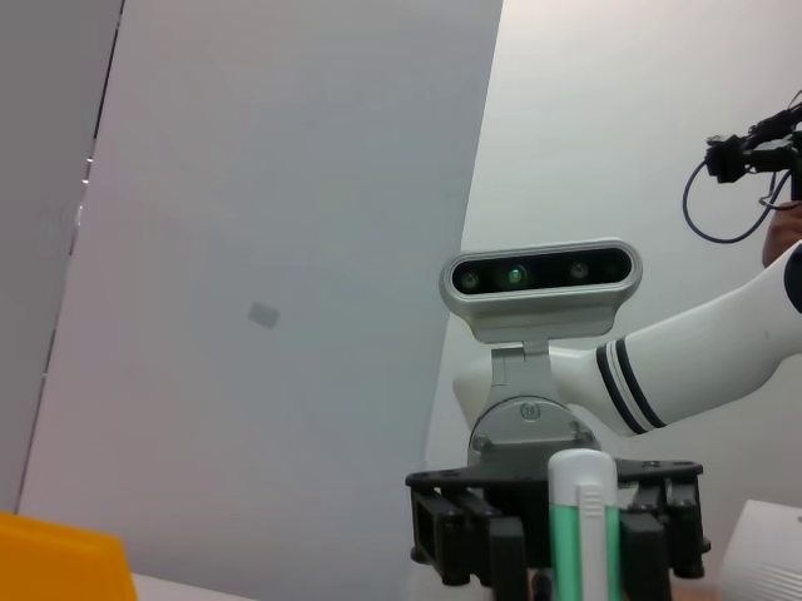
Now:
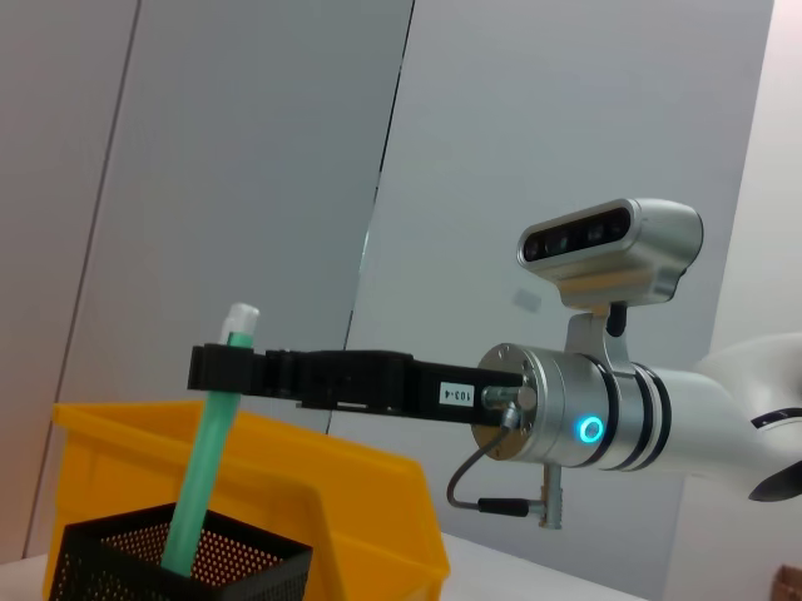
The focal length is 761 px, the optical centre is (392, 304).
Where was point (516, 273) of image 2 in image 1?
[253, 285]
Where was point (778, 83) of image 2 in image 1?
[502, 95]
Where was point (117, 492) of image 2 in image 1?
out of view
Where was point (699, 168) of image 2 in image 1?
[435, 181]
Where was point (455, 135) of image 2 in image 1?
[182, 129]
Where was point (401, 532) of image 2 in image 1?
out of view
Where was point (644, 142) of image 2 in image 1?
[383, 151]
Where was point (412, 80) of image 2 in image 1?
[130, 62]
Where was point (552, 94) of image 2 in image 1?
[289, 93]
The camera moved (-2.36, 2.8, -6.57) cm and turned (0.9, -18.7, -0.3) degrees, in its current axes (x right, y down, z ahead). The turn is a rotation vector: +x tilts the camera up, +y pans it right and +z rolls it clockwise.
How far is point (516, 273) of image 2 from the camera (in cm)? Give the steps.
In image 1: (253, 285)
Lens distortion: small
Without the rotation = (253, 285) rotated by (-0.9, 18.7, 0.3) degrees = (504, 297)
Parallax in y = 297 - 273 = 24 px
Pixels from centre = 297 - 304 = -7 px
Depth = (focal length * move down - pixels from centre * move ahead) / parallax = (761 * 2.8 - (-7) * (-6.57)) / 24 = (2130.8 - 45.99) / 24 = 2084.81 / 24 = 86.9 cm
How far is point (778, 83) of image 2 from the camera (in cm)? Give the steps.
In image 1: (502, 95)
Lens distortion: small
Without the rotation = (502, 95) rotated by (-0.9, 18.7, 0.3) degrees = (779, 87)
Parallax in y = 87 - 83 = 4 px, too small to triangulate
Depth: about 240.3 cm
